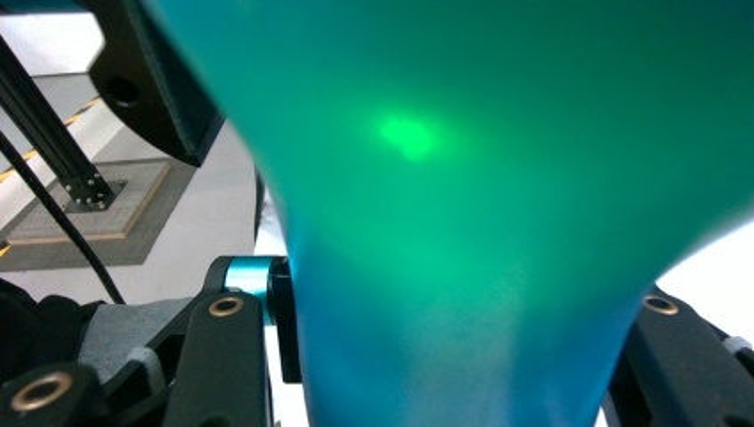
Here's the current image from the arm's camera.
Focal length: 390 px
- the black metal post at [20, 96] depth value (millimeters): 1158
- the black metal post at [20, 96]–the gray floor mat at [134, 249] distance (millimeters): 560
